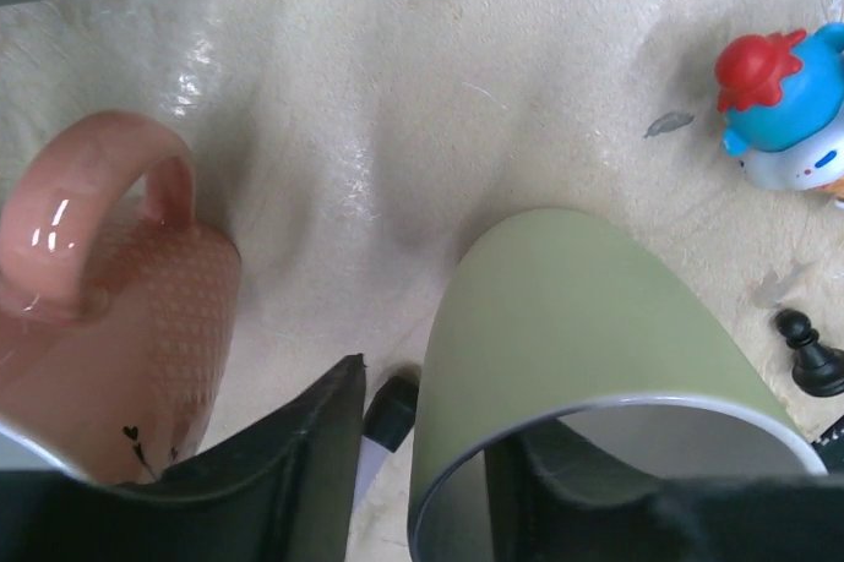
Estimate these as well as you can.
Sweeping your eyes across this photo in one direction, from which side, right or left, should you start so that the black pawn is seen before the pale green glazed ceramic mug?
right
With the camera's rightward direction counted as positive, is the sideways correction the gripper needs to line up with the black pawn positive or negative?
positive
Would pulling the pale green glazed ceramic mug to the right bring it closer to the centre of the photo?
no
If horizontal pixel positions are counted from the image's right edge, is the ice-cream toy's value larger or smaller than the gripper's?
smaller
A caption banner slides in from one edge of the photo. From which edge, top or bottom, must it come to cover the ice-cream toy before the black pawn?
top
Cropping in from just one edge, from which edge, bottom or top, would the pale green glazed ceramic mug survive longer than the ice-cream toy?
top
